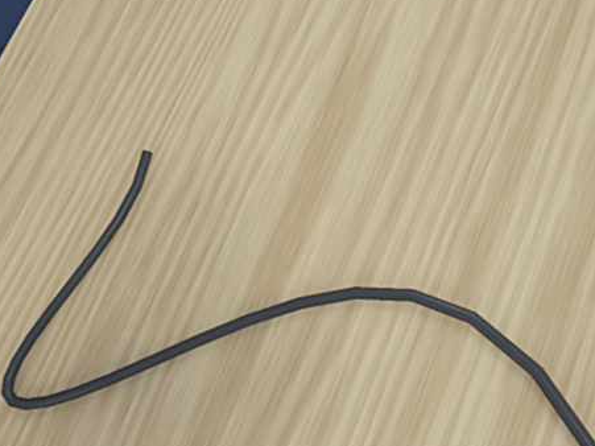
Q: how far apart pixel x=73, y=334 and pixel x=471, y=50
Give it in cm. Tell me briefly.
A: As the crow flies, pixel x=73, y=334 to pixel x=471, y=50 is 25.0cm.
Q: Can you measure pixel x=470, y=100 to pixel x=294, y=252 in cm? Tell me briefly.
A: Pixel x=294, y=252 lies at a distance from pixel x=470, y=100 of about 11.3cm.
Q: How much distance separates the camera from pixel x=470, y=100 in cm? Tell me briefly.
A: The z-distance from the camera to pixel x=470, y=100 is 27.1cm.
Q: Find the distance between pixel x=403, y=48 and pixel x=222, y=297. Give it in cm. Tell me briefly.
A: Pixel x=403, y=48 and pixel x=222, y=297 sit about 15.7cm from each other.
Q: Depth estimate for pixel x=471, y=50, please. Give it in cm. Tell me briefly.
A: The depth of pixel x=471, y=50 is 27.8cm.
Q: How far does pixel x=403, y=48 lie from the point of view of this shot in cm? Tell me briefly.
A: Pixel x=403, y=48 is at a depth of 28.9cm.
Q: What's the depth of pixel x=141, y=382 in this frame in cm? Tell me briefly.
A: In this image, the depth of pixel x=141, y=382 is roughly 27.6cm.
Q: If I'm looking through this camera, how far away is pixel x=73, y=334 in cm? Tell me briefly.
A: Pixel x=73, y=334 is at a depth of 29.4cm.
